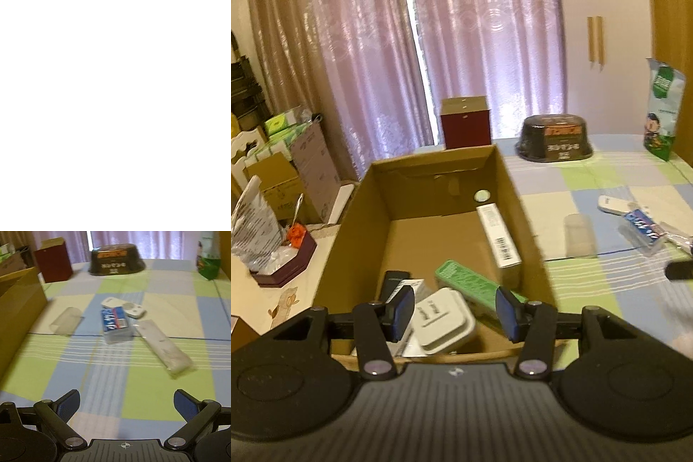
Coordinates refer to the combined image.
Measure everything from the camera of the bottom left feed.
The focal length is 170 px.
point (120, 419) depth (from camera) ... 243 millimetres.
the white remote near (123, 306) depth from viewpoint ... 416 millimetres.
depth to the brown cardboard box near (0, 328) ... 322 millimetres.
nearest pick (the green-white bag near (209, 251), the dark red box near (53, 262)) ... The green-white bag.
